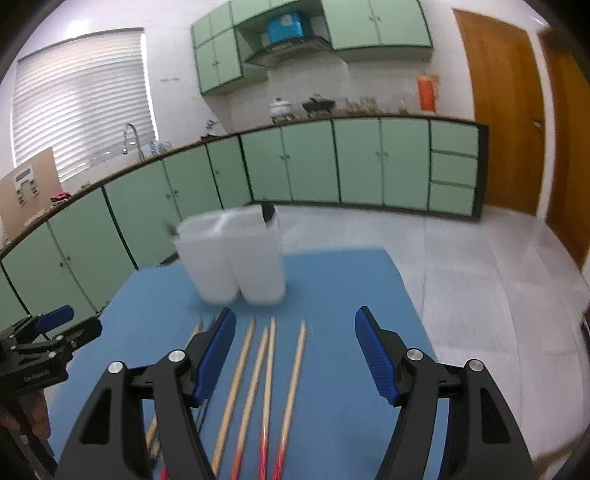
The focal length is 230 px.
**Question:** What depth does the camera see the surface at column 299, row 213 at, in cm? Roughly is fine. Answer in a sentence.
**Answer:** In this image, the depth of the surface at column 299, row 213 is roughly 191 cm.

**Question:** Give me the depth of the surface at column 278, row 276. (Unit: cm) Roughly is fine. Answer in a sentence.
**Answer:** From where the picture was taken, the surface at column 278, row 276 is about 30 cm away.

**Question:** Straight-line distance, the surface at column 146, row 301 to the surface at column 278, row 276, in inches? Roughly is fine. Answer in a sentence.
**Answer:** The segment joining the surface at column 146, row 301 and the surface at column 278, row 276 has a length of 11 in.

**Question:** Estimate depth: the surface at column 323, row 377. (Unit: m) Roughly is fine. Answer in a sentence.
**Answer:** The z-distance from the camera to the surface at column 323, row 377 is 0.21 m.

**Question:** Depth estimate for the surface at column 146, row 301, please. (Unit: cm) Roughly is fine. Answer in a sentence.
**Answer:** The surface at column 146, row 301 lies at roughly 36 cm from the camera.

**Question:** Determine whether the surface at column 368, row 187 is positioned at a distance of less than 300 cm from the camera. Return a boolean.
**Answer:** true

